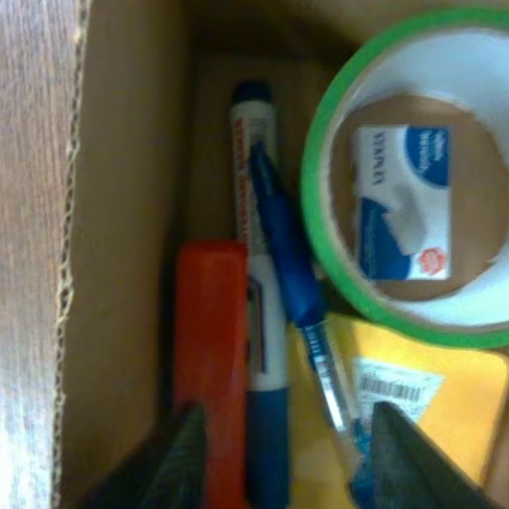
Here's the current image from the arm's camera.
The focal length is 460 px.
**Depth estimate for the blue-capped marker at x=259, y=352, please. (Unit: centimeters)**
14.3 centimeters.

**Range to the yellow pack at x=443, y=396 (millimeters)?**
157 millimeters.

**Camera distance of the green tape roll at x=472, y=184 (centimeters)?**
16.7 centimeters.

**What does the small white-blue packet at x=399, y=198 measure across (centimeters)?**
3.2 centimeters.

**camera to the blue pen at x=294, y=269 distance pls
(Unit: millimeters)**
143 millimeters.

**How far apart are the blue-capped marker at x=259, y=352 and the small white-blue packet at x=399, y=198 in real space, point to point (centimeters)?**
6.8 centimeters.

